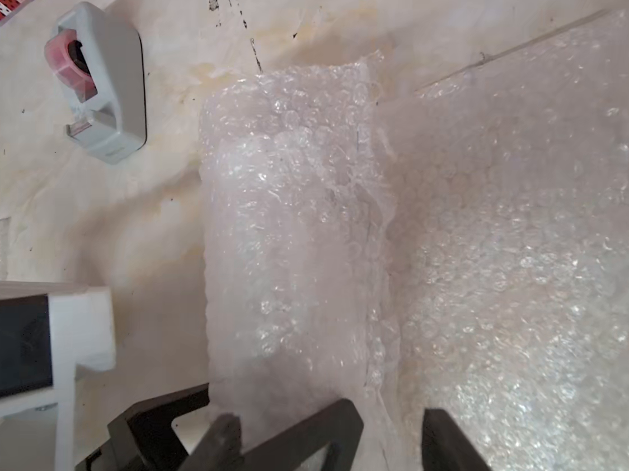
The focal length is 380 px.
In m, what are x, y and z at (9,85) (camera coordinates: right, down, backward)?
(-0.365, -0.168, -0.461)

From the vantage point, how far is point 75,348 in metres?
0.15

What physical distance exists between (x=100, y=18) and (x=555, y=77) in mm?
362

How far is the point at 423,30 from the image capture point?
25.2cm

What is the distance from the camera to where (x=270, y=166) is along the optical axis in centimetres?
17.4

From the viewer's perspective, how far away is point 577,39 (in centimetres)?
21.2

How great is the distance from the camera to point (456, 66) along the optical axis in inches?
9.41

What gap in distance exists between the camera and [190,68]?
33.6 cm

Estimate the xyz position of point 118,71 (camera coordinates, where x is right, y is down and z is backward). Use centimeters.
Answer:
(-17.1, -13.4, -33.3)

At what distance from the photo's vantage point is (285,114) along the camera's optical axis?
18.1 cm

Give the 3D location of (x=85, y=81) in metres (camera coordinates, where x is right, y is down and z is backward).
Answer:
(-0.194, -0.122, -0.325)

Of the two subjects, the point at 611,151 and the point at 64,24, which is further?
the point at 64,24

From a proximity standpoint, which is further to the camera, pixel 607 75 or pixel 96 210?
pixel 96 210

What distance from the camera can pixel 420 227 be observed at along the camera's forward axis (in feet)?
0.76

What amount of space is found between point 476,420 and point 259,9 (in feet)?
1.05

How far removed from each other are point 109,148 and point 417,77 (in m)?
0.26

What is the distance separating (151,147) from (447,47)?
255 millimetres

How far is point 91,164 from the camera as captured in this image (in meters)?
0.37

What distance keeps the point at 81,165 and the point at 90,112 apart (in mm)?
78

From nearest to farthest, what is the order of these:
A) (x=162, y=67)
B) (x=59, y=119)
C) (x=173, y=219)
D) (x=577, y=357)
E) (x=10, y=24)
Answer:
(x=577, y=357) → (x=173, y=219) → (x=162, y=67) → (x=59, y=119) → (x=10, y=24)

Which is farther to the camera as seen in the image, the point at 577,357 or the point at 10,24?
the point at 10,24

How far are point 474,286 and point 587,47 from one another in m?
0.14

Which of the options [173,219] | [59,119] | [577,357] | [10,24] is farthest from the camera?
[10,24]
